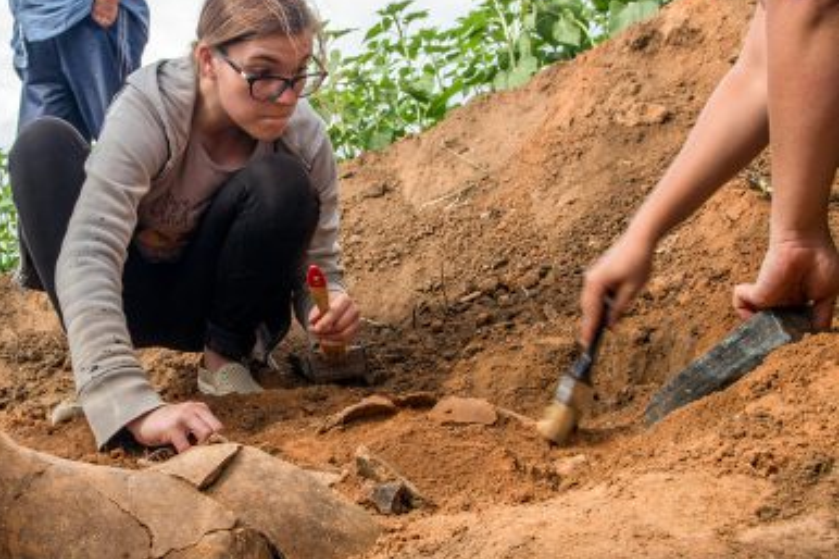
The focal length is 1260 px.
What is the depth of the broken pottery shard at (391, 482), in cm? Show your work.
Edges: (359, 447), (429, 506)
Actual size ≈ 15.7 cm
Size in pixels = √((429 − 359)² + (506 − 447)²) = 92 px
Distance = focal length × actual size / size in pixels = 1260 × 15.7 / 92 = 215.0 cm
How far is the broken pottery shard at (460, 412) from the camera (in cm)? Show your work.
Edges: (430, 411), (499, 415)
Actual size ≈ 14.1 cm
Size in pixels = √((499 − 430)² + (415 − 411)²) = 69 px
Distance = focal length × actual size / size in pixels = 1260 × 14.1 / 69 = 257.5 cm
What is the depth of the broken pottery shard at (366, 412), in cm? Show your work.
Edges: (326, 423), (397, 406)
Actual size ≈ 15.8 cm
Size in pixels = √((397 − 326)² + (423 − 406)²) = 73 px
Distance = focal length × actual size / size in pixels = 1260 × 15.8 / 73 = 272.7 cm
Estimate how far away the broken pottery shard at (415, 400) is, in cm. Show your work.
Edges: (392, 399), (438, 399)
Actual size ≈ 10.2 cm
Size in pixels = 438 − 392 = 46 px
Distance = focal length × actual size / size in pixels = 1260 × 10.2 / 46 = 279.4 cm
